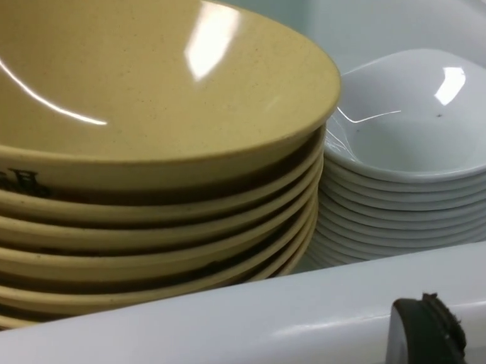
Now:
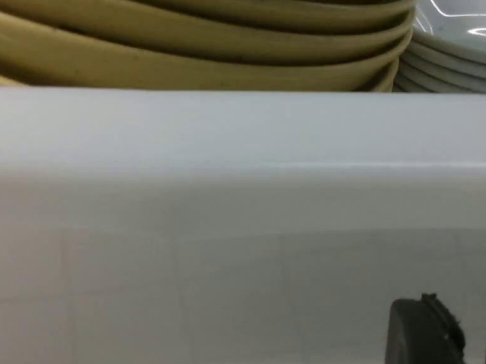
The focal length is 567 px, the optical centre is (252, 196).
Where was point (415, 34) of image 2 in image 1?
[328, 158]
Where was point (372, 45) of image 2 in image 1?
[285, 201]
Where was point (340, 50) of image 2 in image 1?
[260, 215]
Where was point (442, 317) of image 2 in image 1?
on the gripper
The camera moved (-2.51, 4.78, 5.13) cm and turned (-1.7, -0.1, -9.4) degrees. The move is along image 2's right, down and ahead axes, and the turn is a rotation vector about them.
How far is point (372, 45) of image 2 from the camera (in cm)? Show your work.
In image 1: (285, 201)
Lens distortion: small
Corrected for the turn = (285, 201) rotated by (1.7, 0.1, 9.4) degrees = (286, 190)
Disparity in y = 190 - 45 = 145 px
Pixels from centre = 190 - 196 = -6 px
Depth = (focal length × move down - pixels from centre × move ahead) / disparity = (567 × 4.78 - (-6) × 5.13) / 145 = (2710.26 - (-30.78)) / 145 = 2741.04 / 145 = 18.9 cm
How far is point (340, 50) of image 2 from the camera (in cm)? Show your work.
In image 1: (260, 215)
Lens distortion: small
Corrected for the turn = (260, 215) rotated by (1.7, 0.1, 9.4) degrees = (259, 199)
Disparity in y = 199 - 50 = 149 px
Pixels from centre = 199 - 196 = 3 px
Depth = (focal length × move down - pixels from centre × move ahead) / disparity = (567 × 4.78 - 3 × 5.13) / 149 = (2710.26 - 15.39) / 149 = 2694.87 / 149 = 18.1 cm
